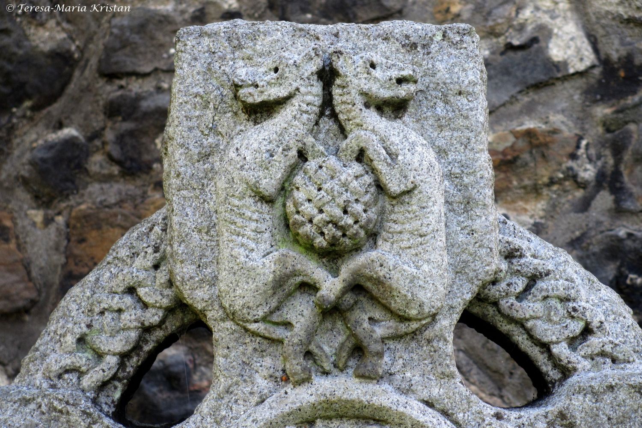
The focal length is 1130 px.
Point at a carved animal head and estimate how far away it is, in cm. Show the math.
Pixel: (277, 77)
Edge pixels: (236, 92), (322, 60)
Apparent span = sqrt((322 - 236)^2 + (92 - 60)^2) = 92 px
Real span: about 8.3 cm
Depth = focal length * real span / apparent span = 1130 * 8.3 / 92 = 101.9 cm
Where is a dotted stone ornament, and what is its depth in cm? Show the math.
Pixel: (332, 205)
Edge pixels: (325, 251), (338, 160)
Apparent span = sqrt((338 - 325)^2 + (251 - 160)^2) = 92 px
Real span: about 8.1 cm
Depth = focal length * real span / apparent span = 1130 * 8.1 / 92 = 99.5 cm
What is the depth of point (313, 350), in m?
1.004
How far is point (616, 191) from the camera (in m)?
1.413
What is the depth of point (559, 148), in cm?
142.5
